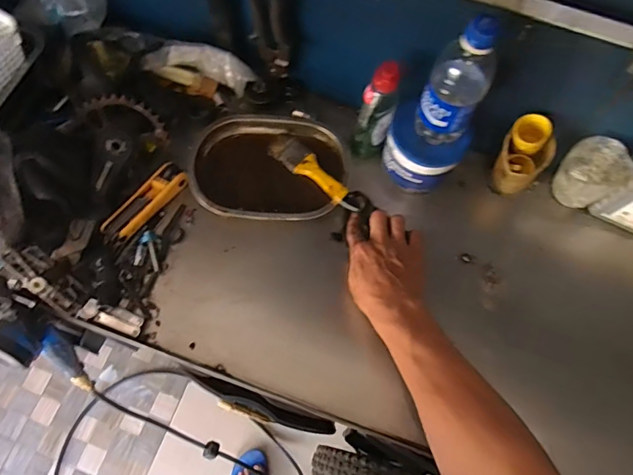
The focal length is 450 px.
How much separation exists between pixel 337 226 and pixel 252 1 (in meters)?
0.297

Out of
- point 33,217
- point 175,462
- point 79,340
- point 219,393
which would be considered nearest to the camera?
point 33,217

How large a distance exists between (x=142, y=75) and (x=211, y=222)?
24.2 centimetres

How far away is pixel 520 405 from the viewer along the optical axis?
2.041 feet

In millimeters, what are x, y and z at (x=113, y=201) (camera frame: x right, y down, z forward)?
(-275, -49, 605)

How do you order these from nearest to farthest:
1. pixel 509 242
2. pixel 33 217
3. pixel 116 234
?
1. pixel 33 217
2. pixel 116 234
3. pixel 509 242

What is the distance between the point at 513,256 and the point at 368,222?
255mm

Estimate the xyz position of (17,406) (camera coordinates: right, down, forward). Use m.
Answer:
(-0.876, 0.496, 1.314)

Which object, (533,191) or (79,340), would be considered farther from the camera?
(79,340)

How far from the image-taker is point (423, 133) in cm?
55.3

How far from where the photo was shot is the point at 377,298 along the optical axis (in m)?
0.496

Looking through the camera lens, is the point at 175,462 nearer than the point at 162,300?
No

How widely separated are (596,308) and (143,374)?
1.202 meters

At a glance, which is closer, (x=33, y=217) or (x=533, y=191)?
(x=33, y=217)

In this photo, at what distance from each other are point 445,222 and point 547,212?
0.478 ft

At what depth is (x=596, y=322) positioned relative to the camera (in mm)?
607

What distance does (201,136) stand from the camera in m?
0.637

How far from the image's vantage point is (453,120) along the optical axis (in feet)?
1.651

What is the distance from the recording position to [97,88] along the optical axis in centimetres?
62.0

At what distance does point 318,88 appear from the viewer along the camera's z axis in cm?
65.3

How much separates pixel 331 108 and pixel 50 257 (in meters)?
0.445

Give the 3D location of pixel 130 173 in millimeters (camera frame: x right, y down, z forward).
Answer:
(-265, -91, 635)

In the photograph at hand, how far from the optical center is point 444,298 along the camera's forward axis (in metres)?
0.624
